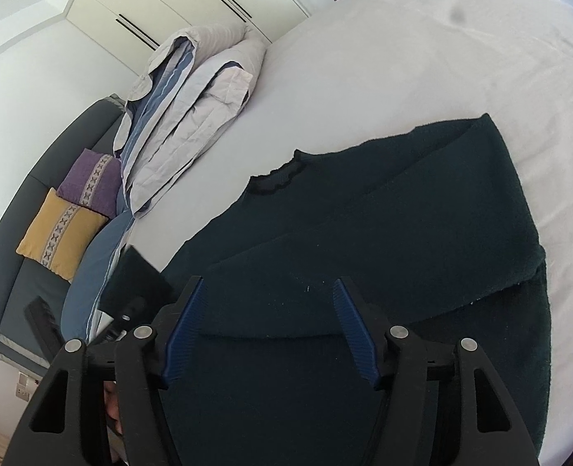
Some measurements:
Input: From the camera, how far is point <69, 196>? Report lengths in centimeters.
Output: 106.5 centimeters
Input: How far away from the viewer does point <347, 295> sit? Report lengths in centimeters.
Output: 10.2 centimeters
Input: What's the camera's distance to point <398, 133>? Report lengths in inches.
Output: 10.4 inches
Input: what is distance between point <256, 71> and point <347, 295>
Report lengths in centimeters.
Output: 83.3 centimeters
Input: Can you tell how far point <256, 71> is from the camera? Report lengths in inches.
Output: 28.1 inches
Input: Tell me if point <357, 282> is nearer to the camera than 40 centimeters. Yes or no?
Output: yes
